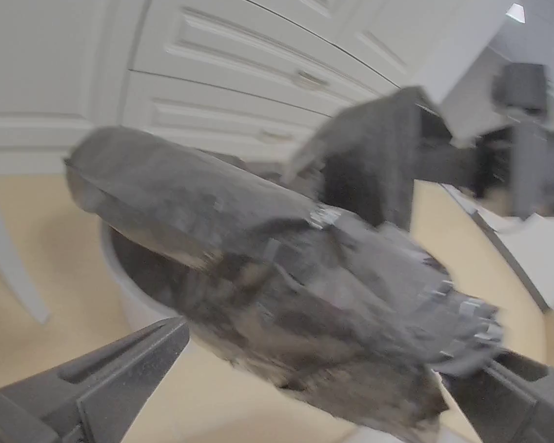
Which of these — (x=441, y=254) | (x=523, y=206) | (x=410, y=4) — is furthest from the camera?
(x=441, y=254)

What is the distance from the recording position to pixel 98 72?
0.34 m

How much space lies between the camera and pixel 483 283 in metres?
1.15

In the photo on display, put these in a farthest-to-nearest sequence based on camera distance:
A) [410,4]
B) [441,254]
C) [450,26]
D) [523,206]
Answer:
[441,254] → [450,26] → [410,4] → [523,206]

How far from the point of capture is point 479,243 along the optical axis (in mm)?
1487

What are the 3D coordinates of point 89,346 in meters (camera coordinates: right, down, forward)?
(-0.294, 0.198, 0.326)

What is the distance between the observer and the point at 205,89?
1.541ft

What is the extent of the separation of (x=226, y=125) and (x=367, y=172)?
515mm

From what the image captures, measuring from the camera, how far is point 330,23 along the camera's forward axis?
0.44m

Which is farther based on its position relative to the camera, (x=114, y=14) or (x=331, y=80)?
(x=331, y=80)

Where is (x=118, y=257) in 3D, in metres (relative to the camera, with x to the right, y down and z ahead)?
(-0.149, 0.035, 0.219)

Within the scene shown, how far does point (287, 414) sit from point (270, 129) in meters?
0.64

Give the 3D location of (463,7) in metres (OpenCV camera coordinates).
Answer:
(0.573, -0.666, 0.492)

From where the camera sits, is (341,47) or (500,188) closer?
(500,188)

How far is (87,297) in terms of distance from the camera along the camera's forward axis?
14.49 inches

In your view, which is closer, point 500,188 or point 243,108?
point 500,188

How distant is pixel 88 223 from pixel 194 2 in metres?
0.45

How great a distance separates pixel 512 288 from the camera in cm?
131.7

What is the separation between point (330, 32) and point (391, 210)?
53.9 centimetres

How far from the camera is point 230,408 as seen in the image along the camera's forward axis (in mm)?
362

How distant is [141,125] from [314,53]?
1.353 ft

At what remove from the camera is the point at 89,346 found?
12.87 inches

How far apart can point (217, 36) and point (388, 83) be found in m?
0.56
